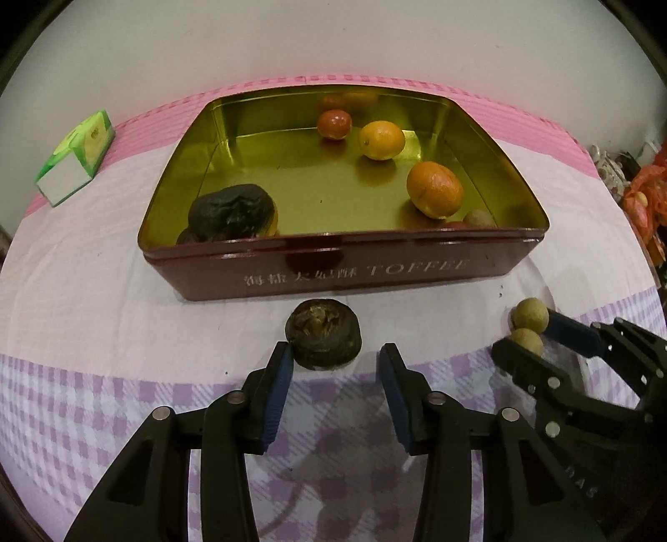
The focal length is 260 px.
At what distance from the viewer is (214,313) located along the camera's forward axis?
5.26 inches

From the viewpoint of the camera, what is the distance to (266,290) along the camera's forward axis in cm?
13.2

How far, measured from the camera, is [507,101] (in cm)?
31.7

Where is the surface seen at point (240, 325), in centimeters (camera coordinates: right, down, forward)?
(-5.1, 2.4, 13.1)

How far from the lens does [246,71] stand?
271 millimetres

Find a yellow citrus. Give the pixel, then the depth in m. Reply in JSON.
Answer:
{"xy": [382, 140], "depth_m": 0.174}

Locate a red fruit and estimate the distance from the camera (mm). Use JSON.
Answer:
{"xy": [334, 124], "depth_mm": 190}

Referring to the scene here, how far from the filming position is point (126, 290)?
13.6 cm

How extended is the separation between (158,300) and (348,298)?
119 millimetres

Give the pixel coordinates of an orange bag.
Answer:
(644, 200)

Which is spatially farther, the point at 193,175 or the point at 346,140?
the point at 346,140

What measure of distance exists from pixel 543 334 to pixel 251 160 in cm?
26.6

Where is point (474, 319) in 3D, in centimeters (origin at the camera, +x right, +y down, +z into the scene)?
(8.4, 2.3, 13.8)

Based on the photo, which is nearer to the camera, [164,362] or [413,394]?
[413,394]

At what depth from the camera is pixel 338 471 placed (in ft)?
0.325

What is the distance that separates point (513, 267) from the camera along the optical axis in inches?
5.63

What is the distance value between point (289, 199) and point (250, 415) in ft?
0.473

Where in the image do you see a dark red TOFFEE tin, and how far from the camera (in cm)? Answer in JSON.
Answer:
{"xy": [354, 273], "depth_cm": 12.7}

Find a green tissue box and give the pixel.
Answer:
[77, 156]

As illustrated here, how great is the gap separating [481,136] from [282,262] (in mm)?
191

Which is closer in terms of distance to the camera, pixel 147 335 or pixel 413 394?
pixel 413 394

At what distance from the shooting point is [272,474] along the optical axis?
96 mm

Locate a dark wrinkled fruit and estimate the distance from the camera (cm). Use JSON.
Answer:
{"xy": [323, 340], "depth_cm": 11.1}
